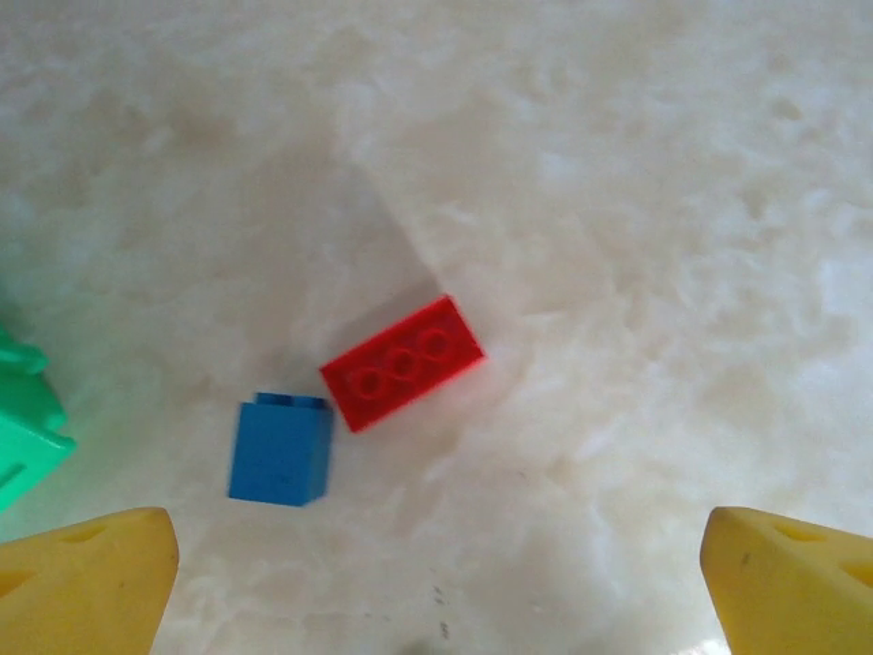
(1) If a robot misplaced the blue lego located at column 280, row 467 onto the red lego located at column 426, row 348's location, which direction in the image fixes it, right or left?
Solution: left
(2) If a divider is placed between the red lego located at column 426, row 348 and the blue lego located at column 280, row 467, on which side of it in the image does the blue lego located at column 280, row 467 end up, left or right?
Solution: left
